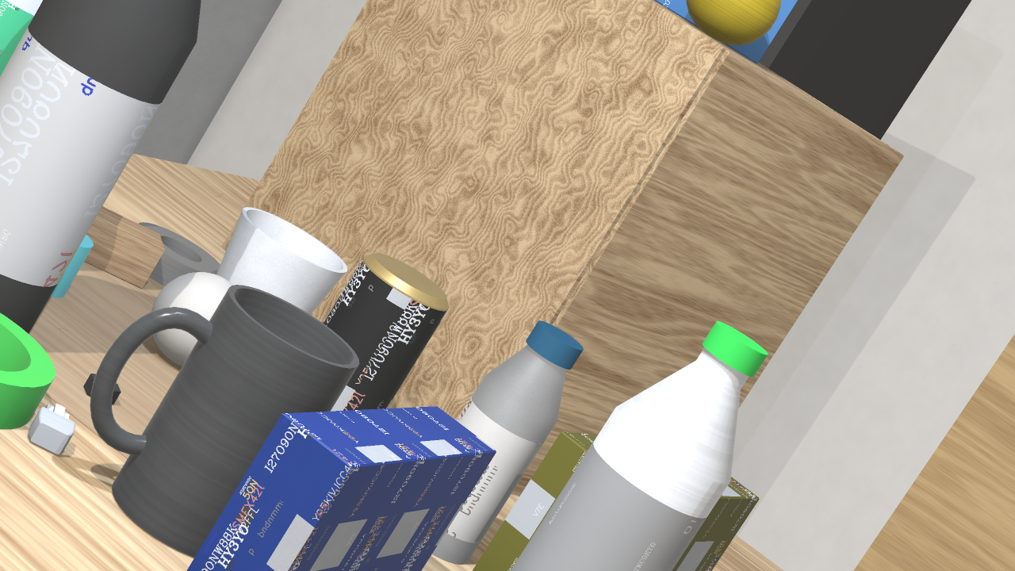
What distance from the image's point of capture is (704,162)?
124.7 centimetres

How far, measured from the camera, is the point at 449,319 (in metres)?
1.298

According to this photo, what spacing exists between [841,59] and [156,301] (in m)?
1.369

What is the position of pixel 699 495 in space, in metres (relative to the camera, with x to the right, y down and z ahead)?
(0.093, 0.102, 0.960)

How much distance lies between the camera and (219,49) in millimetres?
4675

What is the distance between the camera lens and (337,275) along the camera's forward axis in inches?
48.82

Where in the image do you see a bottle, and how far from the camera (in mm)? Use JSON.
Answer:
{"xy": [511, 428], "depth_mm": 1091}

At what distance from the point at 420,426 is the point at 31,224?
0.220m

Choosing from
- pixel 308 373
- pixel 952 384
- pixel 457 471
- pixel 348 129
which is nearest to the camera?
pixel 308 373

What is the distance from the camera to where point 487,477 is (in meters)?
1.097

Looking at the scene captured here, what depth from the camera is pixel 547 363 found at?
1095 millimetres

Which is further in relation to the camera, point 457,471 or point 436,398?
point 436,398

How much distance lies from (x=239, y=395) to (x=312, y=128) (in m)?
0.558

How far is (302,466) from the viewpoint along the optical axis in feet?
2.801

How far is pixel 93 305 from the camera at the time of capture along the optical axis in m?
1.164

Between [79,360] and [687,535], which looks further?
[79,360]

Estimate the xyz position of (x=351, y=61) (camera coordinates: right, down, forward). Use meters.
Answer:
(-0.112, -0.161, 1.419)

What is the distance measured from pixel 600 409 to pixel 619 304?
84mm
